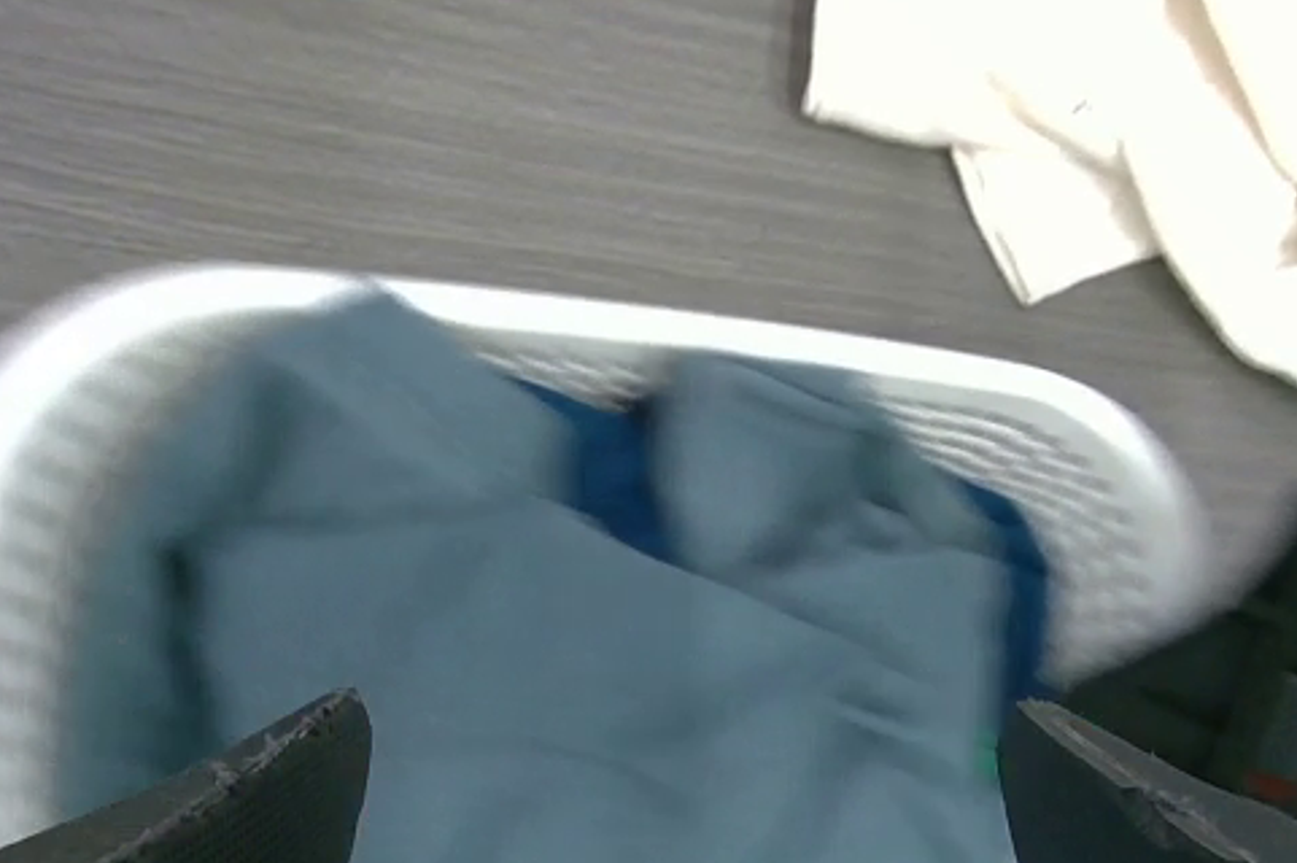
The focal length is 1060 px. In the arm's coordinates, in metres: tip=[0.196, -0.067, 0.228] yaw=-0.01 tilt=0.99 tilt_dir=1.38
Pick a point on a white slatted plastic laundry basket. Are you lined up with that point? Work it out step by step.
White slatted plastic laundry basket: pixel (47, 424)
Going straight down, the gripper lands at: (524, 699)
Error right in the picture ≈ -0.125 m
Error up in the picture ≈ 0.068 m
Picture right, in the arm's axes = (cos(yaw), sin(yaw)) = (cos(-0.01), sin(-0.01)) = (1.000, -0.010)
Picture up, in the arm's axes = (-sin(yaw), cos(yaw)) = (0.010, 1.000)
Move = error right * picture right + error up * picture up = -0.125 * (1.000, -0.010) + 0.068 * (0.010, 1.000) = (-0.124, 0.069) m
New position = tip + move = (0.196, -0.067) + (-0.124, 0.069) = (0.072, 0.002) m
Distance to move = sqrt((-0.124)^2 + 0.069^2) = 0.142 m
Lined up (within 0.02 m)? 0.142 >= 0.02, so no
